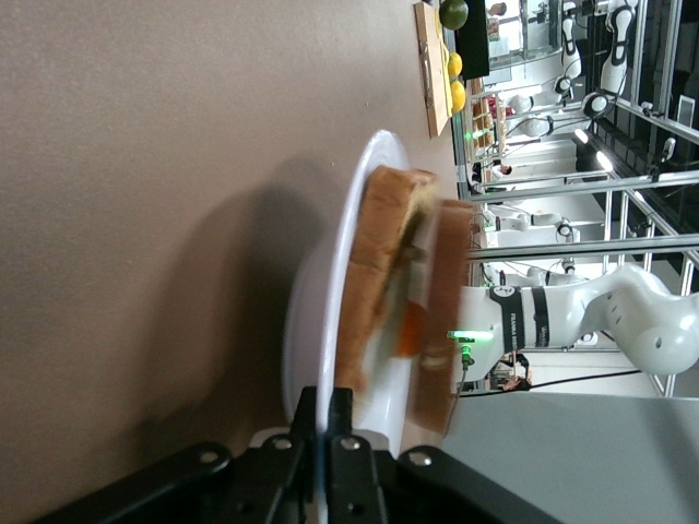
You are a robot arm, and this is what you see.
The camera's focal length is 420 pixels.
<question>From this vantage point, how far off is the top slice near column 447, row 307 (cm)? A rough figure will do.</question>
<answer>approx. 18 cm</answer>
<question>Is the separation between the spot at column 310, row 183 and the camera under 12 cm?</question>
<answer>nope</answer>
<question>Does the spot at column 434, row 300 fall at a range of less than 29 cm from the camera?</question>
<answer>yep</answer>
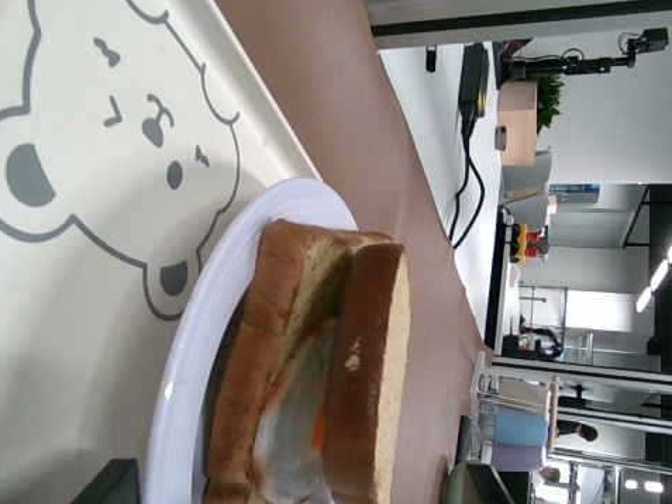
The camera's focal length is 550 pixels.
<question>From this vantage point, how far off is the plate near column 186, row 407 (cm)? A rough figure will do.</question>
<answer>approx. 16 cm</answer>
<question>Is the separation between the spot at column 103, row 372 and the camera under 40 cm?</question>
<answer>yep</answer>
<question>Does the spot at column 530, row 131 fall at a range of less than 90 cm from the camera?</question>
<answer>nope</answer>
